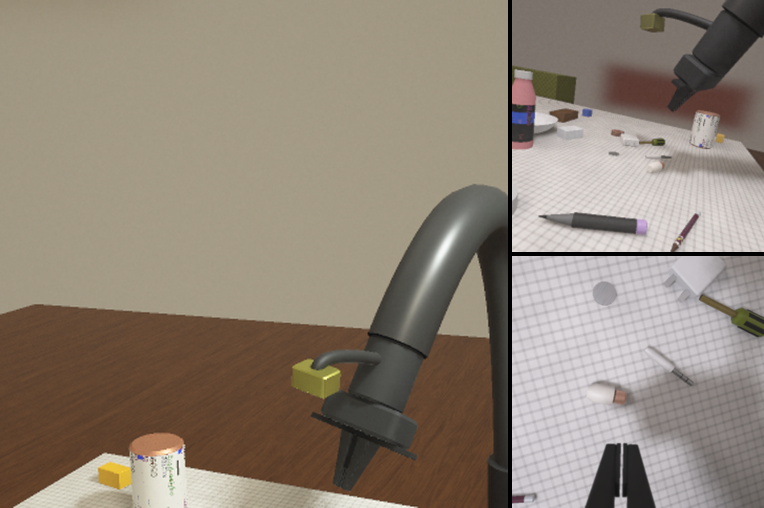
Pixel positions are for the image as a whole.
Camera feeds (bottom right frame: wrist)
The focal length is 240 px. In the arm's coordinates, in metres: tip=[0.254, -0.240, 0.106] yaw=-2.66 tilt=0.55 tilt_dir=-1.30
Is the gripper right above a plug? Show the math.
Plug: pixel (606, 394)
Spot straight below the gripper: (609, 401)
Error right in the picture: about -0.004 m
Error up in the picture: about 0.008 m
Picture right, in the arm's axes = (cos(yaw), sin(yaw)) = (cos(-2.66), sin(-2.66)) = (-0.886, -0.463)
Picture up, in the arm's axes = (-sin(yaw), cos(yaw)) = (0.463, -0.886)
Move = error right * picture right + error up * picture up = -0.004 * (-0.886, -0.463) + 0.008 * (0.463, -0.886) = (0.007, -0.005) m
Target = tip + move = (0.254, -0.240) + (0.007, -0.005) = (0.261, -0.245) m
Length of the move = sqrt(0.007^2 + (-0.005)^2) = 0.009 m
Lined up (within 0.02 m)? 0.009 < 0.02, so yes
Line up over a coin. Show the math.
Coin: pixel (604, 293)
Spot straight below the gripper: (609, 401)
Error right in the picture: about -0.007 m
Error up in the picture: about 0.112 m
Picture right, in the arm's axes = (cos(yaw), sin(yaw)) = (cos(-2.66), sin(-2.66)) = (-0.886, -0.463)
Picture up, in the arm's axes = (-sin(yaw), cos(yaw)) = (0.463, -0.886)
Move = error right * picture right + error up * picture up = -0.007 * (-0.886, -0.463) + 0.112 * (0.463, -0.886) = (0.058, -0.096) m
Target = tip + move = (0.254, -0.240) + (0.058, -0.096) = (0.312, -0.336) m
Length of the move = sqrt(0.058^2 + (-0.096)^2) = 0.112 m
Already lined up (within 0.02 m)? 0.112 >= 0.02, so no
